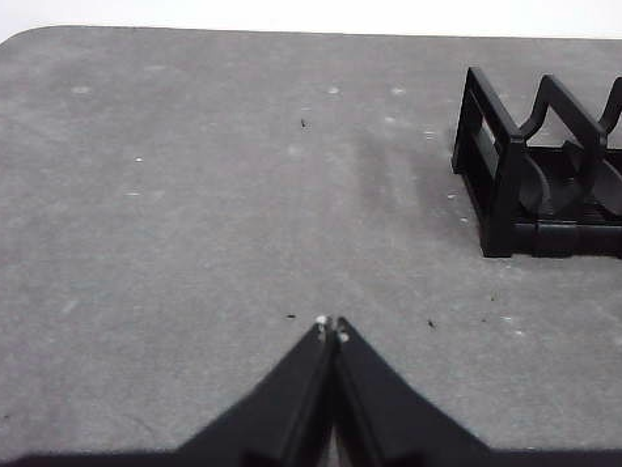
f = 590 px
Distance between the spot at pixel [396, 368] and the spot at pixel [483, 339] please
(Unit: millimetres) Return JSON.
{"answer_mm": 50}
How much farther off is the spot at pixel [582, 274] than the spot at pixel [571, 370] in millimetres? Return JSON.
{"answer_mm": 61}
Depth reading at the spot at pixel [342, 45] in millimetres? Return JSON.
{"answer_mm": 685}
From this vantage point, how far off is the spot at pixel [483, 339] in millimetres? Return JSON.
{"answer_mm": 296}
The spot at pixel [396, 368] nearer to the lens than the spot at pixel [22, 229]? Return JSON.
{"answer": true}
